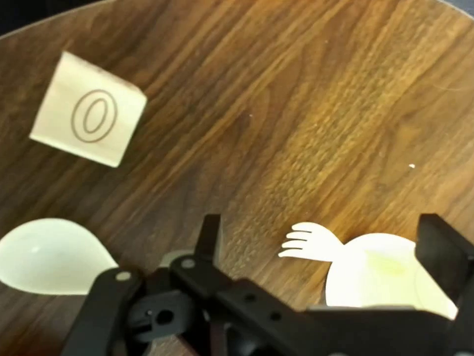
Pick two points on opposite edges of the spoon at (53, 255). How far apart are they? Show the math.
Physical span ≈ 3.7 cm
Endpoints: (53, 218), (53, 295)
Apparent span = 295 - 218 = 77 px
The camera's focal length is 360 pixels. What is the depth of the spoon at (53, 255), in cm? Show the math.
Depth = focal length * physical span / apparent span = 360 * 3.7 / 77 = 17.3 cm
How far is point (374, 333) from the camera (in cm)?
8.7
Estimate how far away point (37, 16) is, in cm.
14.8
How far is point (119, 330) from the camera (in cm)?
8.7
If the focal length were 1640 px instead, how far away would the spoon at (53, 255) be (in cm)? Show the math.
Depth = focal length * physical span / apparent span = 1640 * 3.7 / 77 = 78.8 cm
